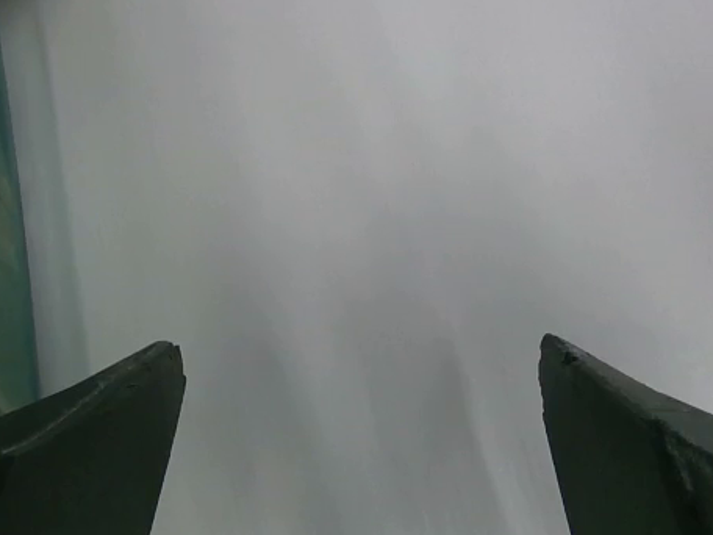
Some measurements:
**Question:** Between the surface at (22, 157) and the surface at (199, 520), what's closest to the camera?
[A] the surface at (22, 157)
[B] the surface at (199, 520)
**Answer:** B

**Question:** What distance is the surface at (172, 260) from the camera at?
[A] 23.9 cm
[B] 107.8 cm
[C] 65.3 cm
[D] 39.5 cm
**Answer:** A

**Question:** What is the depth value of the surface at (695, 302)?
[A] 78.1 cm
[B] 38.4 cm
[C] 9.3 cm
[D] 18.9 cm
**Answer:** D

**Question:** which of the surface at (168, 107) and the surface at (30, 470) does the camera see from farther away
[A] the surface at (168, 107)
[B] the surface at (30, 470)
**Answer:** A

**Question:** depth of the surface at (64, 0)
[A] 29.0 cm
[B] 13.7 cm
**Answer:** A

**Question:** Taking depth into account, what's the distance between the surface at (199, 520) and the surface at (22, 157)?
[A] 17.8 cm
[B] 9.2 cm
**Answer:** A

